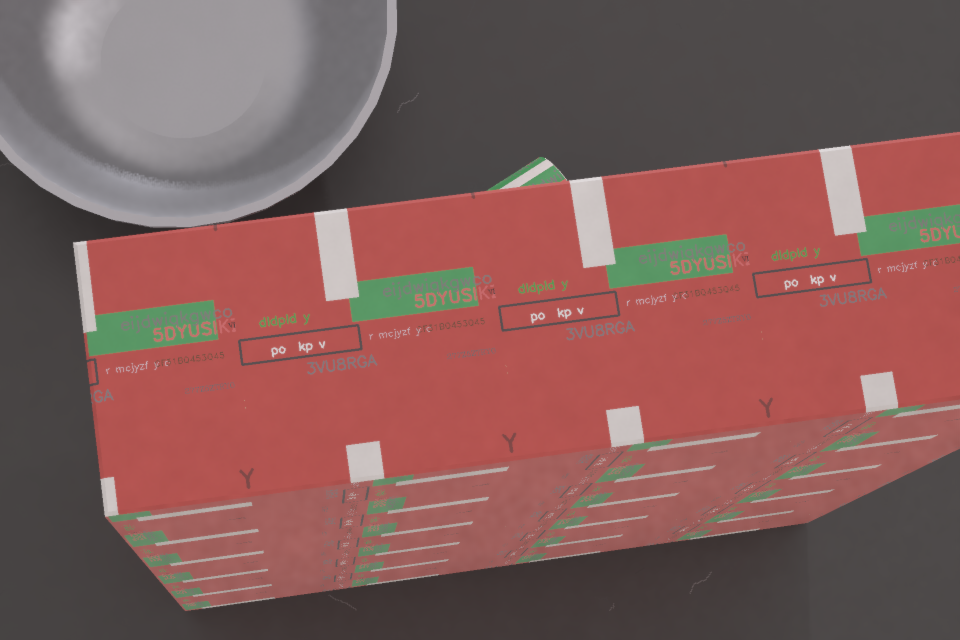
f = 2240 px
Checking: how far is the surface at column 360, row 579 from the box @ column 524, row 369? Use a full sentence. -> The surface at column 360, row 579 and the box @ column 524, row 369 are 10.0 inches apart.
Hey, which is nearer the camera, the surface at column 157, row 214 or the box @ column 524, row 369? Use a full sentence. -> Out of the surface at column 157, row 214 and the box @ column 524, row 369, closest to the camera is the box @ column 524, row 369.
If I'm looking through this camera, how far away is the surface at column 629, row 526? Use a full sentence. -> The range from the camera to the surface at column 629, row 526 is 25.4 inches.
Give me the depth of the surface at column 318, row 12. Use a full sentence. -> Seen from the camera, the surface at column 318, row 12 lies at a depth of 29.3 inches.
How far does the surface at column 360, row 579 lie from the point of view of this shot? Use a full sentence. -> Measured from the camera, the surface at column 360, row 579 is 27.3 inches away.
